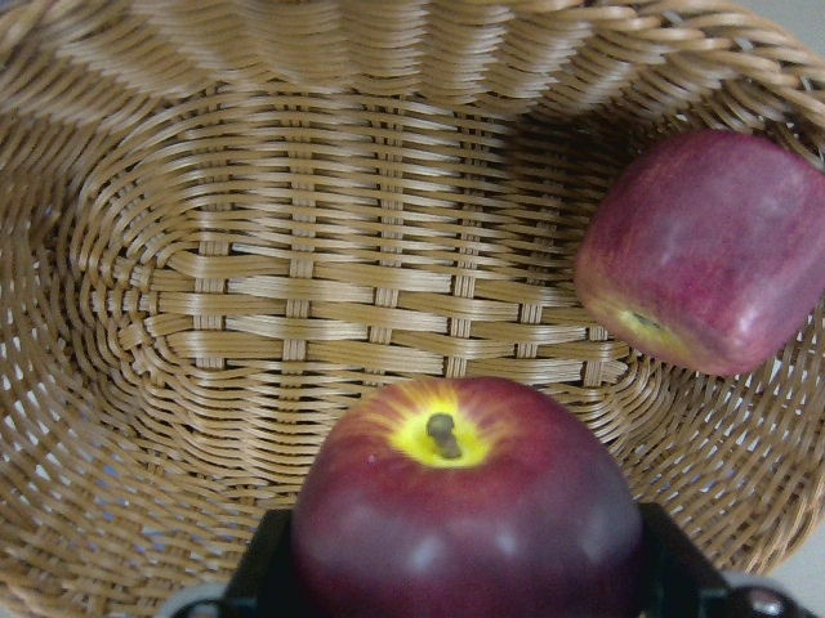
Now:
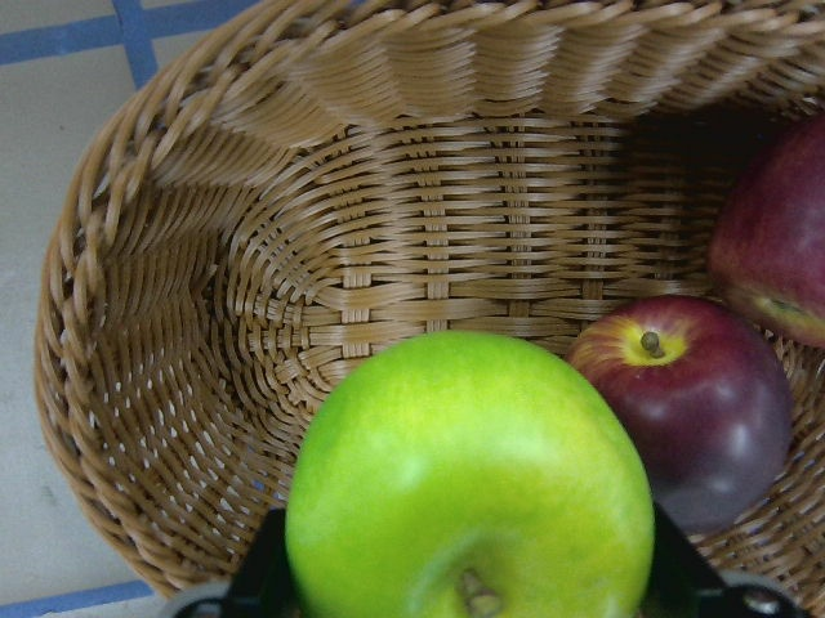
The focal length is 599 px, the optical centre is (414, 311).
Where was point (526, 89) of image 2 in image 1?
[402, 67]
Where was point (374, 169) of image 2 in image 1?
[242, 131]
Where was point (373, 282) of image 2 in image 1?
[231, 252]
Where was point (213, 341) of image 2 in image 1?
[52, 296]
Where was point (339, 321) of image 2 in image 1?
[192, 289]
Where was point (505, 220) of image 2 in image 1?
[378, 204]
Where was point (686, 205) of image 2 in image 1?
[563, 212]
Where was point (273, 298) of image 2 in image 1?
[121, 255]
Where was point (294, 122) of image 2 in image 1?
[146, 65]
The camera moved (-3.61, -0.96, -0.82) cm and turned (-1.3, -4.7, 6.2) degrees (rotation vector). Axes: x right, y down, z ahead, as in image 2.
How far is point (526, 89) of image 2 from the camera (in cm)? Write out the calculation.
Same point in image 1: (402, 67)
Lens distortion: small
With the camera's turn undone = (402, 67) rotated by (1.3, 4.7, -6.2) degrees = (424, 51)
Shift in x = 424 − 526 = -102 px
Pixels from centre = 424 − 414 = 10 px
Depth = (focal length × move right − pixels from centre × move ahead) ÷ shift = (599 × (-3.61) − 10 × (-0.82)) ÷ (-102) = (-2162.39 − (-8.2)) ÷ (-102) = -2154.19 ÷ (-102) = 21.1 cm
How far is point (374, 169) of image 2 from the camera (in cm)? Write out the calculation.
Same point in image 1: (242, 131)
Lens distortion: small
With the camera's turn undone = (242, 131) rotated by (1.3, 4.7, -6.2) degrees = (274, 137)
Shift in x = 274 − 374 = -100 px
Pixels from centre = 274 − 414 = -140 px
Depth = (focal length × move right − pixels from centre × move ahead) ÷ shift = (599 × (-3.61) − (-140) × (-0.82)) ÷ (-100) = (-2162.39 − 114.8) ÷ (-100) = -2277.19 ÷ (-100) = 22.8 cm
